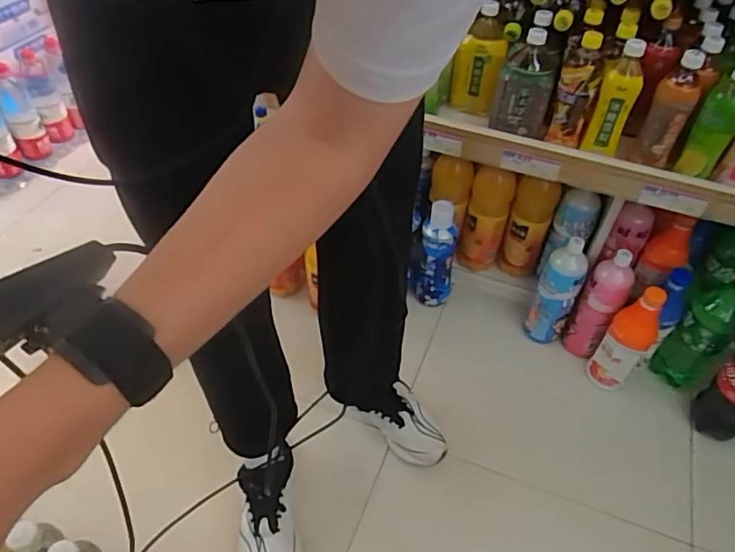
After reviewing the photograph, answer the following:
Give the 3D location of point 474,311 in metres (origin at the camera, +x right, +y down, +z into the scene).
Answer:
(0.295, 0.098, 1.496)

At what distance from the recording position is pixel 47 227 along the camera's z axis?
5.282ft

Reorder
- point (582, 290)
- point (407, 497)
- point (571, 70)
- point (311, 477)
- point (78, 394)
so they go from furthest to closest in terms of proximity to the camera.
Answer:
point (407, 497), point (582, 290), point (311, 477), point (571, 70), point (78, 394)

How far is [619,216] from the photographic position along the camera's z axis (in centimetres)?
118.0

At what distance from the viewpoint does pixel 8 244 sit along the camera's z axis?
154.2cm

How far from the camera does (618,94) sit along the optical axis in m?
0.920

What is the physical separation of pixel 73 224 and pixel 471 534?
141.0 cm

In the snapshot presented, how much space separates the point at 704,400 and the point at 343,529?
81.0 centimetres

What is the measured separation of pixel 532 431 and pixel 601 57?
924mm

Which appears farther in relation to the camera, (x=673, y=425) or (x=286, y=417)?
(x=673, y=425)

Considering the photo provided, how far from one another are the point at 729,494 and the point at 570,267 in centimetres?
54.2

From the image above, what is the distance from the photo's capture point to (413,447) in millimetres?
1098

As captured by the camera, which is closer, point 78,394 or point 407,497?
point 78,394

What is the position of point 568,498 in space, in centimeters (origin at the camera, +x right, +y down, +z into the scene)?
(47.5, 52.4, 128.2)

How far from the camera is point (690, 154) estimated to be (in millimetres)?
932

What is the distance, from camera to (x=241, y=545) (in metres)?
0.970

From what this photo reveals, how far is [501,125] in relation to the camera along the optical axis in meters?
1.015

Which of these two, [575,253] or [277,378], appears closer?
[277,378]

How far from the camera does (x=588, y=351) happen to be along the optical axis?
4.067 feet

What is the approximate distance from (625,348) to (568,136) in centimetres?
47.6

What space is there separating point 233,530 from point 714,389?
1.005 meters

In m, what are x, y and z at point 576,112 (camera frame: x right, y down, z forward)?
(0.370, -0.288, 0.961)

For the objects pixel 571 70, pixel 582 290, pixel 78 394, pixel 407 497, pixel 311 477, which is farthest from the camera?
pixel 407 497
